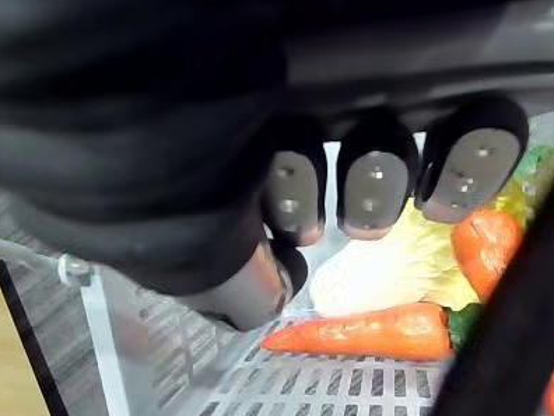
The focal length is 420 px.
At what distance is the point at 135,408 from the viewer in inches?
9.69

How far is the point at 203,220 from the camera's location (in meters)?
0.067

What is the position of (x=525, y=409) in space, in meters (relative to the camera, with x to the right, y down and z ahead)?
(0.032, 0.026, 0.052)

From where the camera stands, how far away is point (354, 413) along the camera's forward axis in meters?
0.257

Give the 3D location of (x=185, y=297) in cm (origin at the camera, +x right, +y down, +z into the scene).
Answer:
(-1.8, 1.8, 8.4)

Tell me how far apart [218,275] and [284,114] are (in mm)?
32

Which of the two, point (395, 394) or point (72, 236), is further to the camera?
point (395, 394)

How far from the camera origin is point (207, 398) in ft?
0.950

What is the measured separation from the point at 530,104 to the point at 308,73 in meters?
0.041

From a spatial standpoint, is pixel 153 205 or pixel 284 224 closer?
pixel 153 205

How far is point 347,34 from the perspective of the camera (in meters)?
0.067

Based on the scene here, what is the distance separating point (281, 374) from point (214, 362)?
53mm

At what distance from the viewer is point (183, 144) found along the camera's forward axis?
0.188 ft

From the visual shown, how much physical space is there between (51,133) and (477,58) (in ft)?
0.207

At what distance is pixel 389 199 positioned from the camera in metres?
0.091

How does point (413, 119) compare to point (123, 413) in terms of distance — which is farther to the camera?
point (123, 413)

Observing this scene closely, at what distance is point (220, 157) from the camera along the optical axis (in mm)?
62
